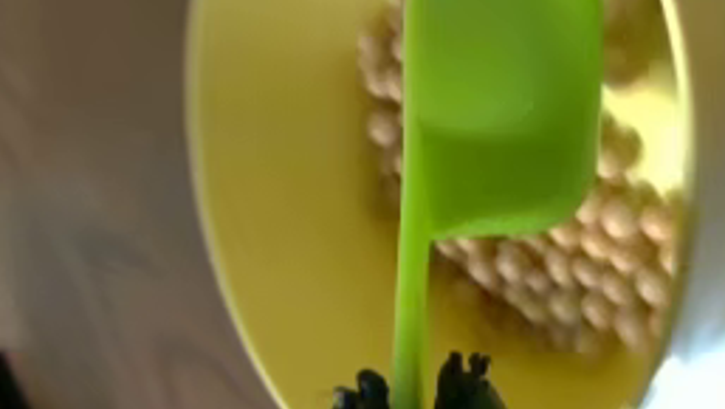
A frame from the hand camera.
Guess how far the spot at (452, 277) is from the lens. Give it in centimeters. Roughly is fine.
Roughly 18 centimeters.
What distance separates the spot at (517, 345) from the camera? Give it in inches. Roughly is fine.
Approximately 7 inches.
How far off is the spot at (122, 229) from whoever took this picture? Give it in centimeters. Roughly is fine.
44 centimeters or so.
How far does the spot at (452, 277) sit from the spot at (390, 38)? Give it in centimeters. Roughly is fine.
Around 5 centimeters, point to point.
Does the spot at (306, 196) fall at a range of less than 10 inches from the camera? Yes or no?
yes
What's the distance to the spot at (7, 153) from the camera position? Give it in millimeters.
It's about 587 millimeters away.
